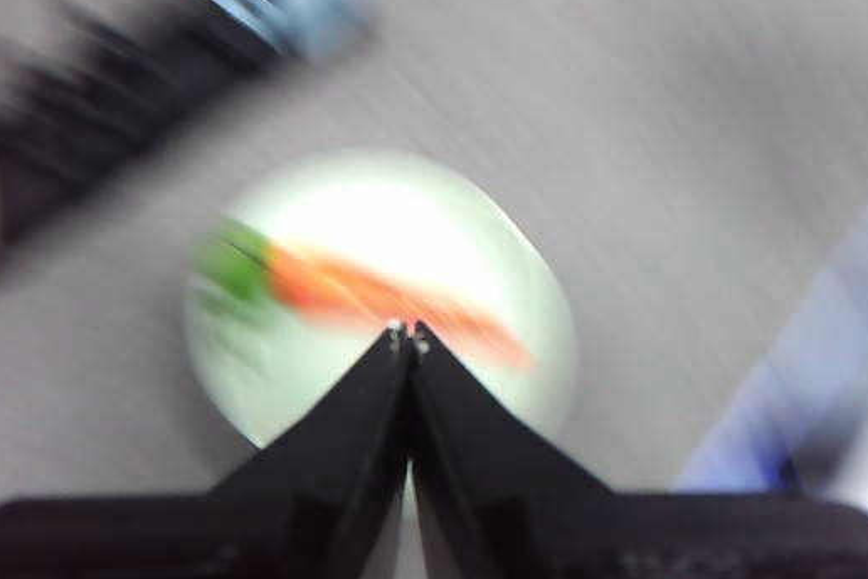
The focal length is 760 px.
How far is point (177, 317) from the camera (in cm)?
47.3
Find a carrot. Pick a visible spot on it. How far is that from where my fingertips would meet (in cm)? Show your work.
Where the fingertips would meet: pixel (407, 347), depth ≈ 13.3 cm
Carrot: pixel (315, 283), depth ≈ 47.3 cm
Forward = object depth - fingertip depth = 47.3 - 13.3 = 34.0 cm
Right of the fingertips ≈ -5.7 cm
Down from the fingertips ≈ 2.9 cm
Total distance = √(forward² + right² + down²) = √(34.0² + (-5.7)² + 2.9²) = 34.6 cm
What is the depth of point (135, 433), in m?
0.430
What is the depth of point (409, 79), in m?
0.585
